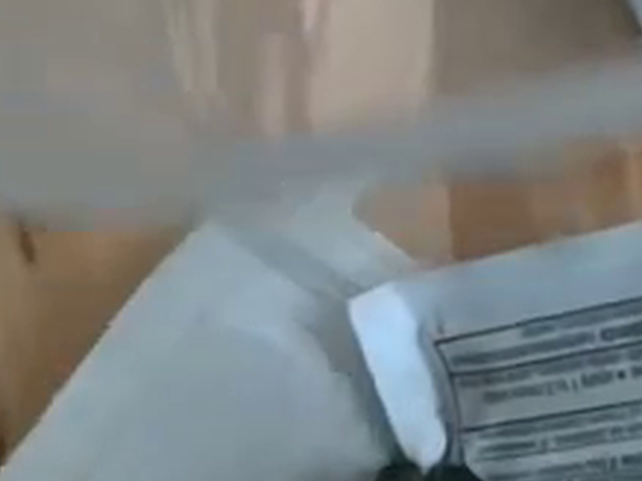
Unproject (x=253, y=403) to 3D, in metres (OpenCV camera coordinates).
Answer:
(-0.008, 0.019, 0.108)

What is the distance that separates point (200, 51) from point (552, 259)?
0.047 metres

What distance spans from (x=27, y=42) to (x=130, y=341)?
0.037 meters

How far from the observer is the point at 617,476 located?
102 millimetres

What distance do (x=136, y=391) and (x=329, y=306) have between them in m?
0.024

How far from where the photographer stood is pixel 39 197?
11.3 centimetres

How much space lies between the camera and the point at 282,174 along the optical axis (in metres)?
0.110

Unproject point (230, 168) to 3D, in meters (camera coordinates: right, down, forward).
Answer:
(-0.010, -0.008, 0.111)

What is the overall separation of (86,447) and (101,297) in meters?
0.017

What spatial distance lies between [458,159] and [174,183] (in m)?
0.033

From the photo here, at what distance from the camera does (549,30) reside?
11.0 cm

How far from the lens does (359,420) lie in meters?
0.107

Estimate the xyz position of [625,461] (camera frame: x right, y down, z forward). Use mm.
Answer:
(34, 24, 102)

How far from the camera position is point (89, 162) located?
11.3cm

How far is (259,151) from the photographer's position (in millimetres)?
111

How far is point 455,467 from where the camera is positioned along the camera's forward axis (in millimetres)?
101

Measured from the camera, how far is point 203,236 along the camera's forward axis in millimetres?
110

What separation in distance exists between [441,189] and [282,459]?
0.036m
